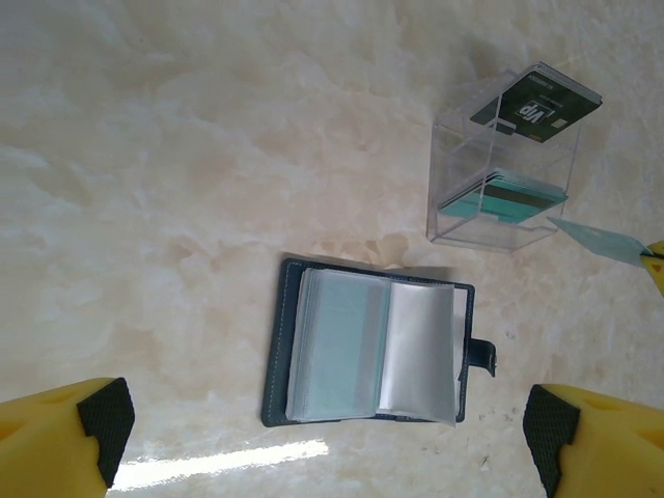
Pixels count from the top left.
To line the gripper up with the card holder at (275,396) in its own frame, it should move 3.2 cm to the left and 11.7 cm down.
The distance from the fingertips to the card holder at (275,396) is 16.9 cm.
